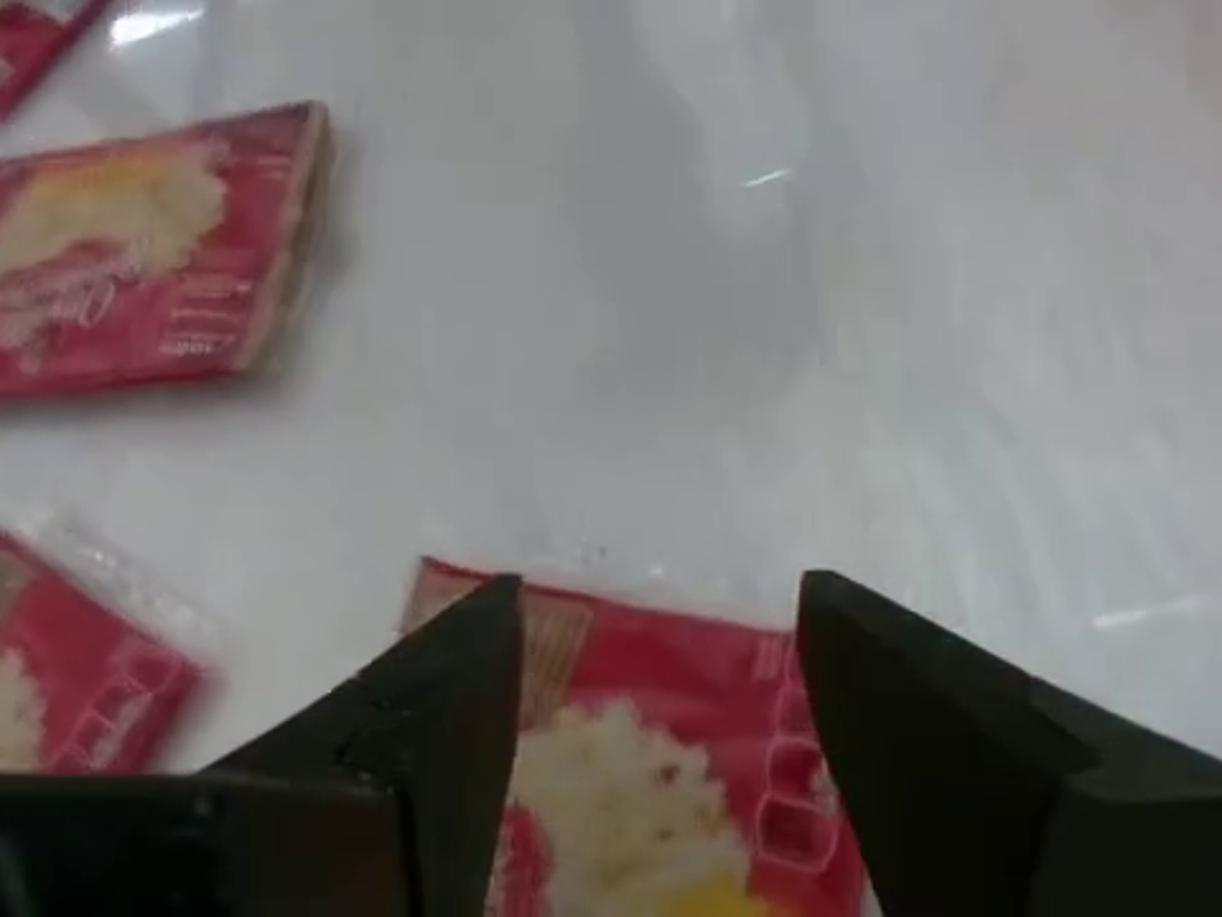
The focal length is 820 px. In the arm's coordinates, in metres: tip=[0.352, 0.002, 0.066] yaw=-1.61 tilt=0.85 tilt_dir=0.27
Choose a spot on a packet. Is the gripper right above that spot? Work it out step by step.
Packet: pixel (113, 263)
Going straight down, the gripper lands at: (734, 678)
Gap right in the picture ≈ -0.185 m
Gap up in the picture ≈ 0.139 m
Picture right, in the arm's axes = (cos(yaw), sin(yaw)) = (cos(-1.61), sin(-1.61)) = (-0.039, -0.999)
Picture up, in the arm's axes = (-sin(yaw), cos(yaw)) = (0.999, -0.039)
Move = gap right * picture right + gap up * picture up = -0.185 * (-0.039, -0.999) + 0.139 * (0.999, -0.039) = (0.146, 0.179) m
New position = tip + move = (0.352, 0.002) + (0.146, 0.179) = (0.498, 0.181) m
Length of the move = sqrt(0.146^2 + 0.179^2) = 0.231 m
Lined up (within 0.02 m)? 0.231 >= 0.02, so no
